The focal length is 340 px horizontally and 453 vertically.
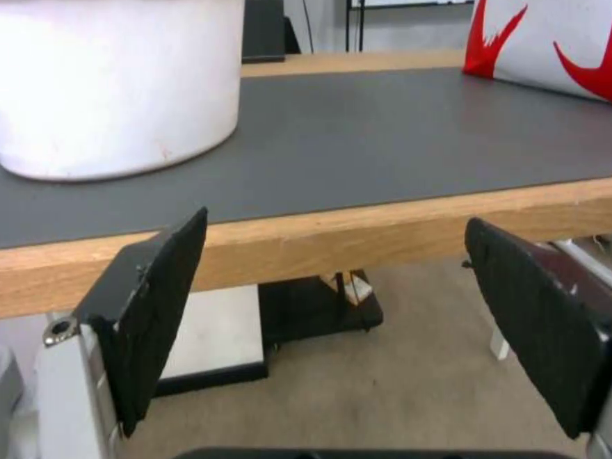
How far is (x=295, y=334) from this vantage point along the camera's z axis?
3.931 ft

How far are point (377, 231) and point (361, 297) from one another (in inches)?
43.96

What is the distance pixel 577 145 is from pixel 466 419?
3.012 feet

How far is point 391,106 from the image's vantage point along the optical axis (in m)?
0.400

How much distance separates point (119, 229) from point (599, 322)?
0.725ft

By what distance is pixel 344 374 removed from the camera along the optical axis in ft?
3.760

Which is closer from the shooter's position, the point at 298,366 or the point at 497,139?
the point at 497,139

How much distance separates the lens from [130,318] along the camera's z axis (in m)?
0.083

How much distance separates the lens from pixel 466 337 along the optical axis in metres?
1.264

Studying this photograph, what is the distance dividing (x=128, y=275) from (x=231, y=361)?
3.555ft

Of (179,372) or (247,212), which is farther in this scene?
(179,372)

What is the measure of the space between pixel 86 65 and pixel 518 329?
24.7cm

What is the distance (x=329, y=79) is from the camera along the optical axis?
0.520m

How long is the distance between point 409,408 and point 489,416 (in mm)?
244

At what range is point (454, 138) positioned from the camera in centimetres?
31.2

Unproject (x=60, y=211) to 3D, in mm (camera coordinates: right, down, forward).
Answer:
(-160, -9, 220)

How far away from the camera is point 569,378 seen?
80 millimetres

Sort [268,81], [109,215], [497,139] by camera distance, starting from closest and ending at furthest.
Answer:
[109,215] → [497,139] → [268,81]

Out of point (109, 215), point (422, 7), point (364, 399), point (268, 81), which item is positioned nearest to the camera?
point (109, 215)

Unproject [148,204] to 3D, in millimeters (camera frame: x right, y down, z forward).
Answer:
(-105, -13, 226)

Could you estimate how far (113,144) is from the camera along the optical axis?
0.778 feet

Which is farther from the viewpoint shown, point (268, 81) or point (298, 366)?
point (298, 366)

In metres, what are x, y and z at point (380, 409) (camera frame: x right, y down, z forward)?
(0.232, 0.421, 1.050)
